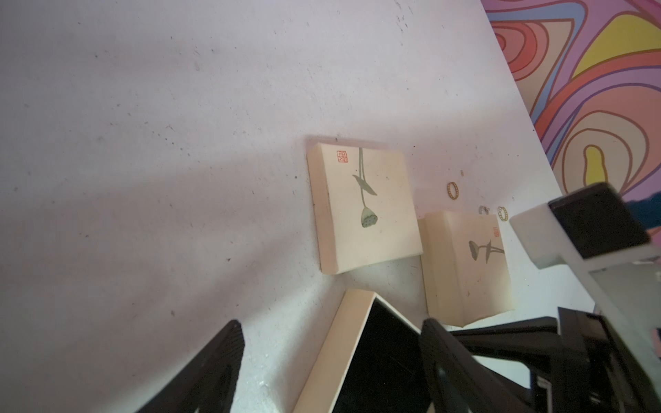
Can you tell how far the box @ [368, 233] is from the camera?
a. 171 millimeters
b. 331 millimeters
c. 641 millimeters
a
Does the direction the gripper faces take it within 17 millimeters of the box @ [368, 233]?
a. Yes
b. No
b
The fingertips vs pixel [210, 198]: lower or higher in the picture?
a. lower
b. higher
a
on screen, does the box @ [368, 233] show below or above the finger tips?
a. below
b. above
b
